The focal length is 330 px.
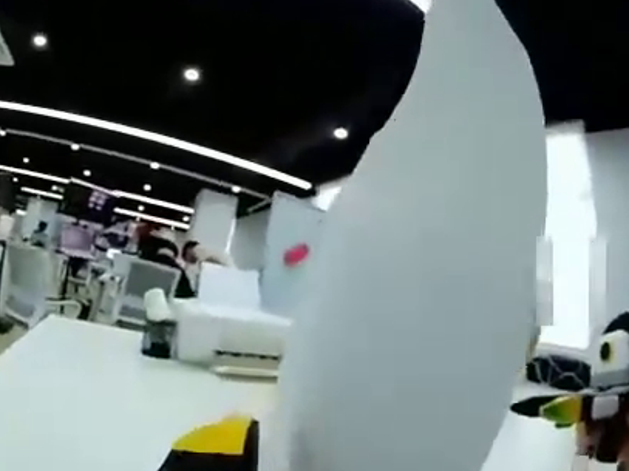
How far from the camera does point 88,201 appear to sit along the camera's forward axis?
243.3cm

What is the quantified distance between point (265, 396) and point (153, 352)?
12.19 inches

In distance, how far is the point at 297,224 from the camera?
4.315 ft

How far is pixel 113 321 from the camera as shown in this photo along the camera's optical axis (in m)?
2.03

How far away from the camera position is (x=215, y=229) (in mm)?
5072

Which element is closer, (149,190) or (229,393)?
(229,393)

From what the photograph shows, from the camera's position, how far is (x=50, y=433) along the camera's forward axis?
23.4 cm

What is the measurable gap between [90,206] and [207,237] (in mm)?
2581

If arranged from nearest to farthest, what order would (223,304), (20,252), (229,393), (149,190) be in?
(229,393)
(223,304)
(20,252)
(149,190)

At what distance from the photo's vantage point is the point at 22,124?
3.21 metres

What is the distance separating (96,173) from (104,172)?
16.6cm

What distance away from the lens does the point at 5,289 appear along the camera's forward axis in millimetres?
1423

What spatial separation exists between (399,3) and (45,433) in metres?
2.78

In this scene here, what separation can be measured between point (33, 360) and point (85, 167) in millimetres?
5655

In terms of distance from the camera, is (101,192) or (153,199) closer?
(101,192)

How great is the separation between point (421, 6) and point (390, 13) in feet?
2.37

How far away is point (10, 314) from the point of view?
4.243 feet

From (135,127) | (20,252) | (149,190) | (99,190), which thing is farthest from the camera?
(149,190)

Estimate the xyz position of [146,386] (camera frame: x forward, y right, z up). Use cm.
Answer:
(49.9, -30.8, -27.8)

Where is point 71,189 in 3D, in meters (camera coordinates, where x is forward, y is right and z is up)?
(2.256, -2.083, 0.469)

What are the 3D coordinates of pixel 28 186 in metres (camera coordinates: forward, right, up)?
(4.344, -5.286, 1.127)

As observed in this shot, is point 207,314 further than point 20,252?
No

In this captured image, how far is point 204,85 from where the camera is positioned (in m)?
3.04
